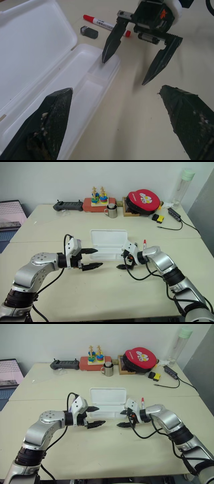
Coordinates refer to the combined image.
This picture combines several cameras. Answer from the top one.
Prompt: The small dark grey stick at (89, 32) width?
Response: About 1.9 cm.

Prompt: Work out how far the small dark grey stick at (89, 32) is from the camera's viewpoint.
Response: About 28.2 cm.

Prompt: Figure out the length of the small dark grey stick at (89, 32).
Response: About 4.1 cm.

